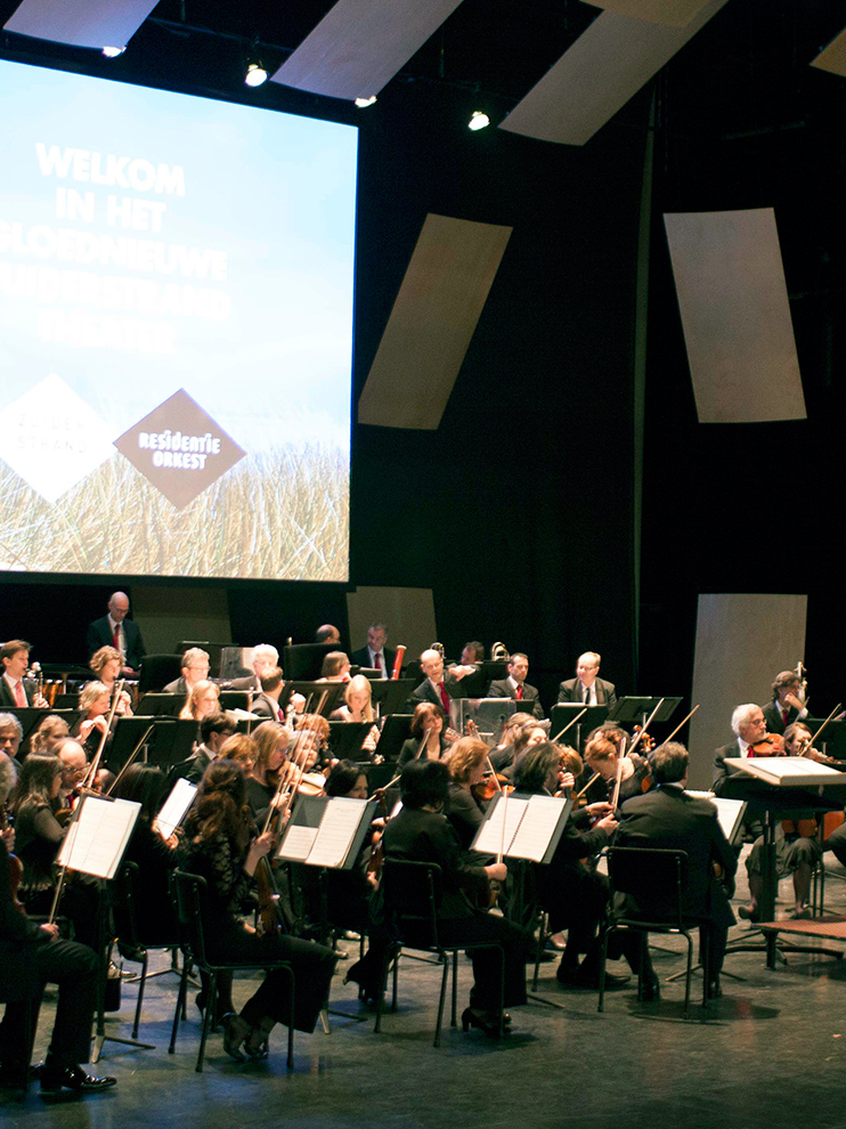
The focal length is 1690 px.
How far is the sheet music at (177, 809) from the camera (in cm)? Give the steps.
Endpoints: (193, 783), (162, 837)
Physical span: about 22.5 cm
Span in the image = sqrt((193 - 162)^2 + (837 - 783)^2) = 62 px
Depth = focal length * physical span / span in the image = 1690 * 22.5 / 62 = 613.3 cm
